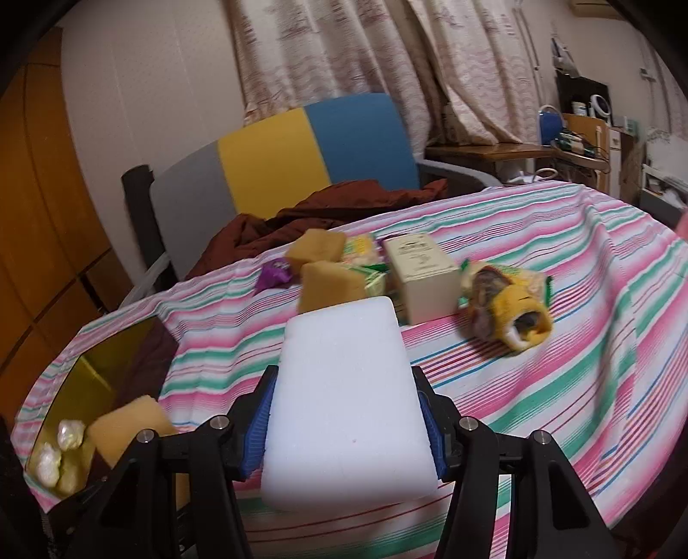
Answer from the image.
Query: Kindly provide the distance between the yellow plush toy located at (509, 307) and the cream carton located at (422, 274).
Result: 8 cm.
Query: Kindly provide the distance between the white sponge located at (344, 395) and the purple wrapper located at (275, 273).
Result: 28 cm.
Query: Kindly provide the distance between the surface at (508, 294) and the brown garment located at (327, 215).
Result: 49 cm.
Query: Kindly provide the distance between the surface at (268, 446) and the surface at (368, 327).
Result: 7 cm.
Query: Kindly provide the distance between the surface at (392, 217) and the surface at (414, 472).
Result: 46 cm.
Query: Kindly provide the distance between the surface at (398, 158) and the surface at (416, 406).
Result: 107 cm.
